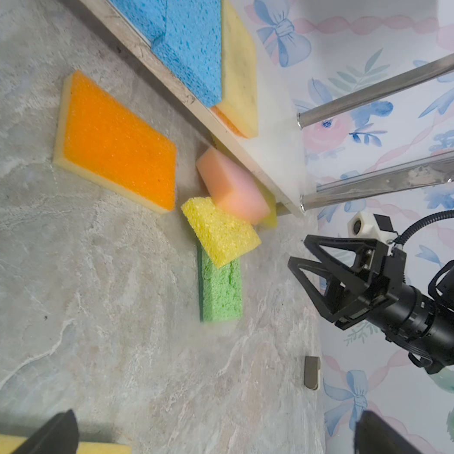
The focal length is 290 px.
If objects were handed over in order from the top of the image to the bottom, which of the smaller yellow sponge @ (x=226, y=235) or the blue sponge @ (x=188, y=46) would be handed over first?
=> the blue sponge
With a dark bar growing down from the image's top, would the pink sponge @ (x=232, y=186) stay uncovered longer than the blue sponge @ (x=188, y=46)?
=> yes
